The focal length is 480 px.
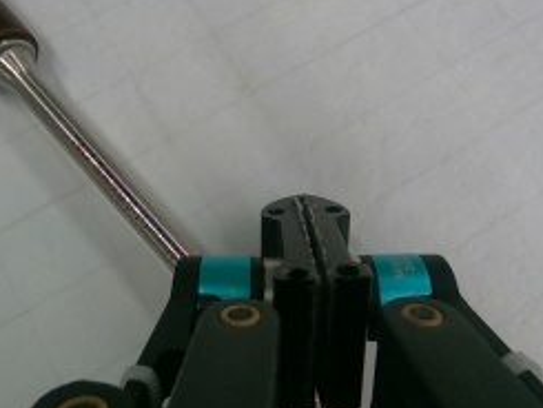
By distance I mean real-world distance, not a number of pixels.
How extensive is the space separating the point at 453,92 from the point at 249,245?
0.07 m

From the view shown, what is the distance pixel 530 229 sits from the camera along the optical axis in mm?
116

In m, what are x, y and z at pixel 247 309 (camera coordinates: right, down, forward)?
(-0.004, 0.015, 0.069)

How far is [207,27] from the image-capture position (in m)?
0.12

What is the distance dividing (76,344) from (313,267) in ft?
0.20

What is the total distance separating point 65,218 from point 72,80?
3.5 cm

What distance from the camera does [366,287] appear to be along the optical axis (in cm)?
7.2

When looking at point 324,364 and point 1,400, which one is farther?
point 1,400

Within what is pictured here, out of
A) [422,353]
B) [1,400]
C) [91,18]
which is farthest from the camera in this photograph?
[91,18]

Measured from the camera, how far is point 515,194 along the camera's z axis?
0.387 ft

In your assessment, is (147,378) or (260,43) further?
(260,43)

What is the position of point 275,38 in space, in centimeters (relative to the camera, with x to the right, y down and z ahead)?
(0.1, -4.2, 12.5)

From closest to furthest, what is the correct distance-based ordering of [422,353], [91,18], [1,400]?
1. [422,353]
2. [1,400]
3. [91,18]

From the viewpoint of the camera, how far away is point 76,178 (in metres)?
0.11

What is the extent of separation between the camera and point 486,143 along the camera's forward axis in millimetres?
121

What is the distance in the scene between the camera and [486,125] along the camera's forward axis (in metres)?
0.12

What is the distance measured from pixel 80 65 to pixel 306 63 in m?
0.06

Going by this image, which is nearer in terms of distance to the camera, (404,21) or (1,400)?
(1,400)

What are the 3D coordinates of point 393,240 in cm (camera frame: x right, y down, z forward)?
(2.8, 0.9, 11.3)

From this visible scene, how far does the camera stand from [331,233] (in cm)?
8.2

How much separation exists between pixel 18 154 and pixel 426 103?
10.0 cm

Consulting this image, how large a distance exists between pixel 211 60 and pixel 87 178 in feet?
0.14

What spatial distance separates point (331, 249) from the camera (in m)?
0.08
